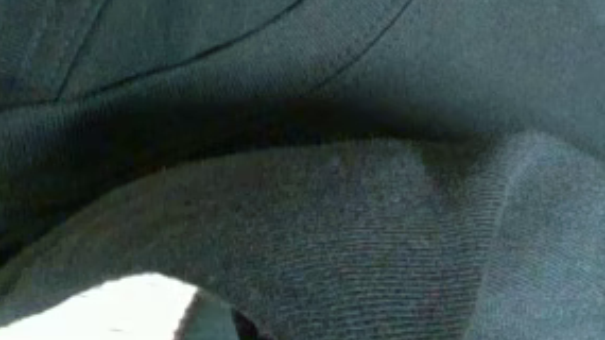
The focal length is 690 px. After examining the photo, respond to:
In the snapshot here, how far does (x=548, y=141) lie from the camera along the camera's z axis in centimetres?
18.5

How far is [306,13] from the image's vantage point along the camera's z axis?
0.167m

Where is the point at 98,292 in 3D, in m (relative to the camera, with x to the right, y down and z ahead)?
(-0.053, 0.032, 0.188)

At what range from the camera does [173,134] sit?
0.172 metres

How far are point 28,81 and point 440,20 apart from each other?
0.326ft

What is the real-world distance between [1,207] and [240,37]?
0.068m

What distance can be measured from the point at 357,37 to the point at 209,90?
0.127ft

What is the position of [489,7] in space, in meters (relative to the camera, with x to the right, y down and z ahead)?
(0.048, -0.042, 0.172)

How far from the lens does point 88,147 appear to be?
0.170m

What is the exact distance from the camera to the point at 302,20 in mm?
168

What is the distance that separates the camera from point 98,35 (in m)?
0.163

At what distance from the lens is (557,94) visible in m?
0.182

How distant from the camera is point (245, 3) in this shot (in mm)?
165

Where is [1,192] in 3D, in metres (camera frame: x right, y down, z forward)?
(-0.069, 0.005, 0.167)

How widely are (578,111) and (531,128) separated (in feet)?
0.048

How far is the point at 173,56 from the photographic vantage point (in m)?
0.167
